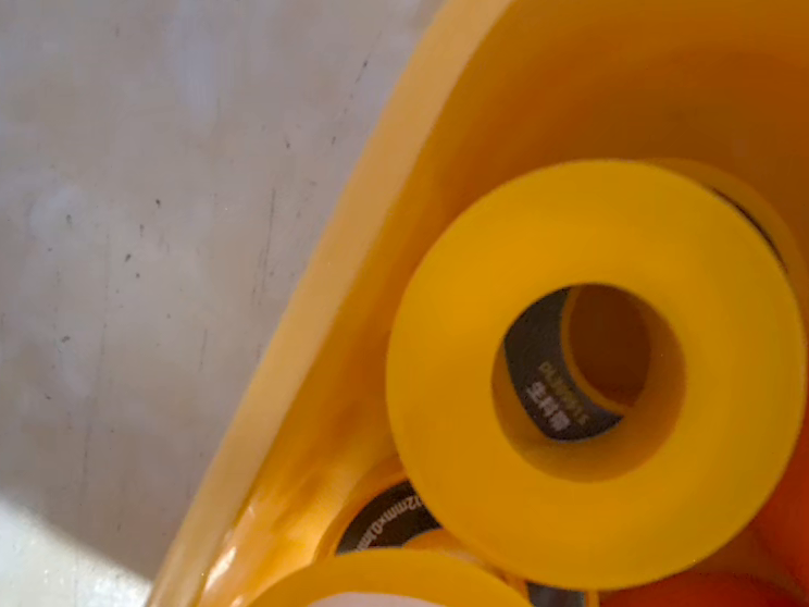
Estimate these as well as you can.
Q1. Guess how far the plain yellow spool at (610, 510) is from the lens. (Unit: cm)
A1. Approximately 11.0 cm.

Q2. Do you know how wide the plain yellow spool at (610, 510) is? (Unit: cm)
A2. Approximately 6.0 cm.

